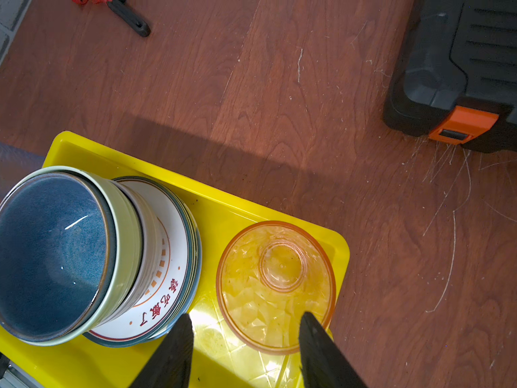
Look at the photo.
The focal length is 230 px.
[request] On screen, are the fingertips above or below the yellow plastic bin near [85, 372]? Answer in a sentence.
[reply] In the 2D image, the fingertips are above the yellow plastic bin near [85, 372].
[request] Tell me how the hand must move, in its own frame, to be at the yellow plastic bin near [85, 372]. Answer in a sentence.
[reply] You'd move 17.7 cm left, 19.1 cm down and 8.3 cm forward.
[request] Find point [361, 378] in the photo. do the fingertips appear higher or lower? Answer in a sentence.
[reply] In the photo, the fingertips appear higher than point [361, 378].
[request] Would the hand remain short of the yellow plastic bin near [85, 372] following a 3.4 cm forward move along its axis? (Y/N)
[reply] Y
